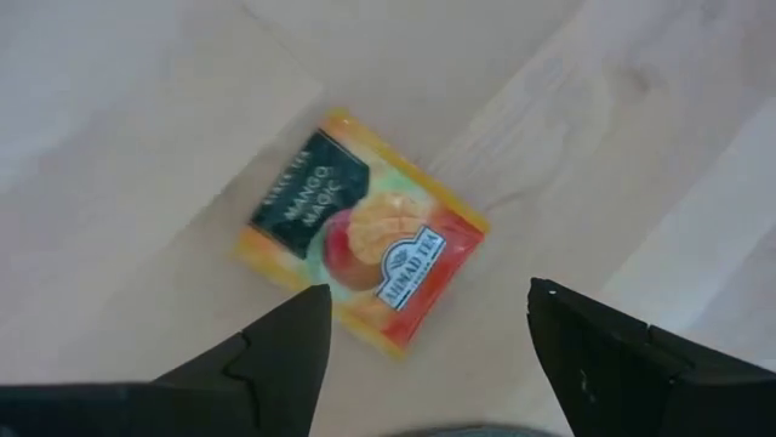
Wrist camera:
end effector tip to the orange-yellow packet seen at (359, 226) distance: 4.8 cm
